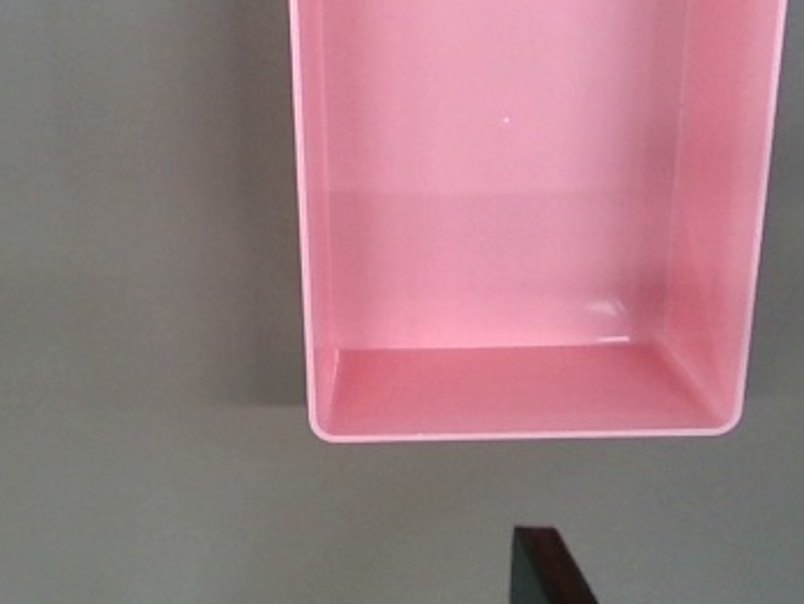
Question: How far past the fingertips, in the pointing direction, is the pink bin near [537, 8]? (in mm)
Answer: 381 mm

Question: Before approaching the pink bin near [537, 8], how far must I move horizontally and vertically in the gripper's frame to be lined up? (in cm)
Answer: right 14.5 cm and up 14.1 cm

